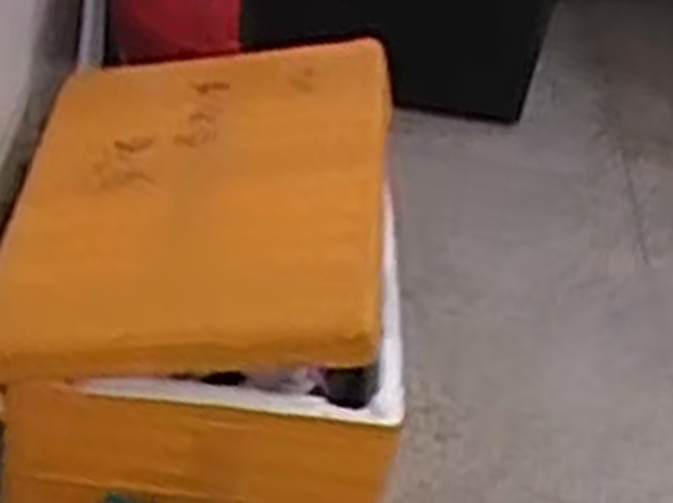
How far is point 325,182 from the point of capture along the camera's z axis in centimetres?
177.7

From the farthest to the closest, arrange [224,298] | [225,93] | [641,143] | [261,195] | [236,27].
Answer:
1. [641,143]
2. [236,27]
3. [225,93]
4. [261,195]
5. [224,298]

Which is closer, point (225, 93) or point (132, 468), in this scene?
point (132, 468)

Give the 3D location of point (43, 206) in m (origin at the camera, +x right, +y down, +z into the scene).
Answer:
(-0.356, -0.056, 1.721)

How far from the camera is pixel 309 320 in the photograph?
1.545 m

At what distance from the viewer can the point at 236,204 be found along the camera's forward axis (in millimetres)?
1696

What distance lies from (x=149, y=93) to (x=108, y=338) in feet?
1.608

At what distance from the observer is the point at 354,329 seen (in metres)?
1.546

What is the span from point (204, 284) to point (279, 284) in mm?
90

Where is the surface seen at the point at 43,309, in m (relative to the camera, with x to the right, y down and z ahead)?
(-0.317, 0.062, 1.530)

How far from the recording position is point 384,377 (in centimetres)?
168.2

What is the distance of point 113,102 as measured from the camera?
194.1cm

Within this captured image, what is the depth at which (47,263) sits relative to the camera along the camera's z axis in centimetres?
155.0

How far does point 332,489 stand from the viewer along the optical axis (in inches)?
66.52

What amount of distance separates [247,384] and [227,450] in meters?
0.087

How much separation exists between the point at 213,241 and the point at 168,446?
0.241 m

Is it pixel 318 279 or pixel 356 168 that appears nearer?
pixel 318 279

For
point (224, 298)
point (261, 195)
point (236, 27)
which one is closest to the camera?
point (224, 298)

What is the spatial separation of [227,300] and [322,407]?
0.183 metres

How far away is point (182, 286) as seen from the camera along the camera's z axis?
155.1 cm

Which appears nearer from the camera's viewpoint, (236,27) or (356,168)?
(356,168)

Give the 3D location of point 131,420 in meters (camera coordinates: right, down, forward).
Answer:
(-0.232, 0.191, 1.598)

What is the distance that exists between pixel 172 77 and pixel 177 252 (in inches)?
18.73
